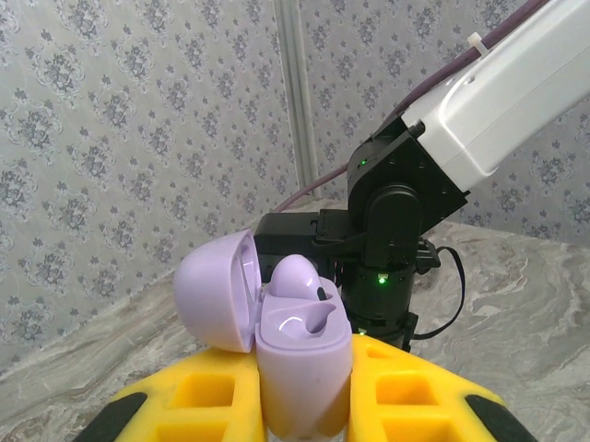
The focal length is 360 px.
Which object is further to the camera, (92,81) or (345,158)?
(345,158)

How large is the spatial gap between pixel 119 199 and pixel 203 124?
215 mm

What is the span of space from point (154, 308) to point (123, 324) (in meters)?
0.050

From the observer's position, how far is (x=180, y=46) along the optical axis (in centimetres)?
63.8

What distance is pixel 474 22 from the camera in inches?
23.84

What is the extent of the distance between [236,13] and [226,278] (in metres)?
0.785

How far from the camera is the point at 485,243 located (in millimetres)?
624

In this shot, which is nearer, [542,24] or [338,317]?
[338,317]

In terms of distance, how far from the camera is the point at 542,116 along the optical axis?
0.669 ft

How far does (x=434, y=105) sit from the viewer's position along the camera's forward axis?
0.215 metres

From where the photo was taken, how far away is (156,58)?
1.997 feet

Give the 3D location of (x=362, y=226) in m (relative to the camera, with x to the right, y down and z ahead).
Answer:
(0.042, 0.003, 0.240)

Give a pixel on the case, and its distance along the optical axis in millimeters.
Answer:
(304, 355), 66 millimeters

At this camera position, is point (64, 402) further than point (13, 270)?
No

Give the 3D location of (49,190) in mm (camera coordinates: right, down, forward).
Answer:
(-364, -46, 520)

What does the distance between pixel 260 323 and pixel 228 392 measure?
0.015m

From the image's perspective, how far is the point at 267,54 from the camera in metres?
0.801

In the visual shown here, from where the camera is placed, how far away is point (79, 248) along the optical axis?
0.564 m
